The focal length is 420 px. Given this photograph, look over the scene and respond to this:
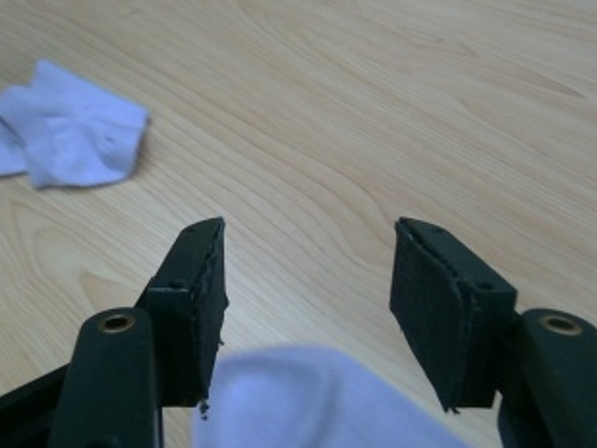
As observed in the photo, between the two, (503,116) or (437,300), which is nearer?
(437,300)

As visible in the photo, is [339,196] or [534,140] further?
[534,140]

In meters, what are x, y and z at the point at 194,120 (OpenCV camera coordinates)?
(-0.067, -0.066, 0.265)

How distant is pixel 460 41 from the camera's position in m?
0.307

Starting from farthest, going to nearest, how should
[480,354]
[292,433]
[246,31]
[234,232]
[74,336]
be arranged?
[246,31], [234,232], [74,336], [292,433], [480,354]

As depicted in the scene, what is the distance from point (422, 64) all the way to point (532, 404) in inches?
10.66

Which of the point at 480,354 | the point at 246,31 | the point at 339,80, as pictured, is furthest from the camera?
the point at 246,31

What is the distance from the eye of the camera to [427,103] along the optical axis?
0.271 m

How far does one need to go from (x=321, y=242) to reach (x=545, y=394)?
0.157 metres

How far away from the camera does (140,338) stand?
6.3cm

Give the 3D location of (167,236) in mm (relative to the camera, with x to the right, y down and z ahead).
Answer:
(-69, 7, 215)

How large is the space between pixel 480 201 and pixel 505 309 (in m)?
0.168

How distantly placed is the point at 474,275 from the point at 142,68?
0.291 m

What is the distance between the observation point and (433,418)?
16.6 centimetres

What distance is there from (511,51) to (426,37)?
2.29 inches

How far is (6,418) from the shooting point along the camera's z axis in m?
0.058

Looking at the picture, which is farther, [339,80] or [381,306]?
[339,80]

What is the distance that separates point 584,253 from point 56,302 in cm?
25.4

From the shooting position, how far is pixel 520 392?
67 millimetres

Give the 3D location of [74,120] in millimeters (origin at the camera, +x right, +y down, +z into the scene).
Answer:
(-139, -64, 252)

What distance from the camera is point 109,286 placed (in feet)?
0.651

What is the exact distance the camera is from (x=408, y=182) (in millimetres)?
233

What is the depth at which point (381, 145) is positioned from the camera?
249 millimetres
